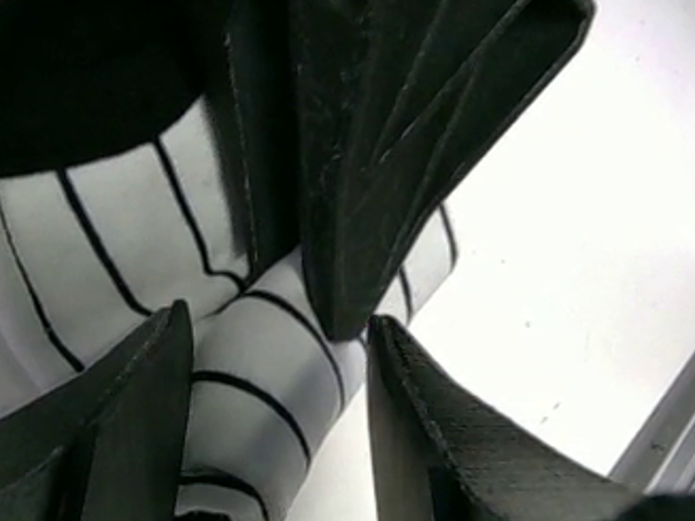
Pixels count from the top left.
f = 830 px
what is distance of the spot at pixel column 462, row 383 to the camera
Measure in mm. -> 229 mm
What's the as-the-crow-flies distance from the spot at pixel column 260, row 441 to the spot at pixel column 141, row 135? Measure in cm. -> 5.8 cm
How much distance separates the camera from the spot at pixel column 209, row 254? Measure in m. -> 0.159 m
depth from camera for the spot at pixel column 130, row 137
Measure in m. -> 0.148 m
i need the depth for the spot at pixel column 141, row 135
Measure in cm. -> 14.9 cm
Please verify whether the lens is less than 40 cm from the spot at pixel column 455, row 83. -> yep
